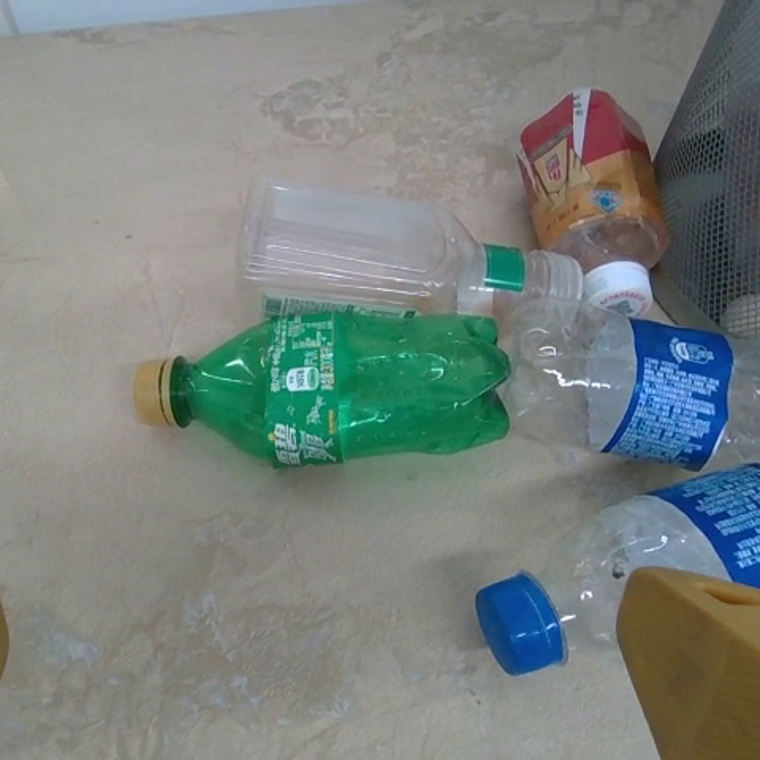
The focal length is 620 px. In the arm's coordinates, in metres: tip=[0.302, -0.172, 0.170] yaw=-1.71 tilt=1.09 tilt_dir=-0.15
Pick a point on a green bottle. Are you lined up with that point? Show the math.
Green bottle: at (355, 380)
Where the gripper would land if lowered straight down: (299, 732)
Error right in the image ~ 0.022 m
Error up in the image ~ 0.122 m
Image right, in the arm's axes = (cos(yaw), sin(yaw)) = (cos(-1.71), sin(-1.71)) = (-0.139, -0.990)
Image up, in the arm's axes = (-sin(yaw), cos(yaw)) = (0.990, -0.139)
Move = error right * image right + error up * image up = 0.022 * (-0.139, -0.990) + 0.122 * (0.990, -0.139) = (0.118, -0.039) m
Goal = tip + move = (0.302, -0.172) + (0.118, -0.039) = (0.420, -0.211) m
Length of the move = sqrt(0.118**2 + (-0.039)**2) = 0.124 m
Lined up (within 0.02 m)? 0.124 >= 0.02, so no
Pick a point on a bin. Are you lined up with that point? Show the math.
Bin: at (749, 144)
Where the gripper would land if lowered straight down: (299, 732)
Error right in the image ~ 0.188 m
Error up in the image ~ 0.203 m
Image right, in the arm's axes = (cos(yaw), sin(yaw)) = (cos(-1.71), sin(-1.71)) = (-0.139, -0.990)
Image up, in the arm's axes = (-sin(yaw), cos(yaw)) = (0.990, -0.139)
Move = error right * image right + error up * image up = 0.188 * (-0.139, -0.990) + 0.203 * (0.990, -0.139) = (0.175, -0.214) m
Goal = tip + move = (0.302, -0.172) + (0.175, -0.214) = (0.477, -0.386) m
Length of the move = sqrt(0.175**2 + (-0.214)**2) = 0.276 m
Lined up (within 0.02 m)? 0.276 >= 0.02, so no
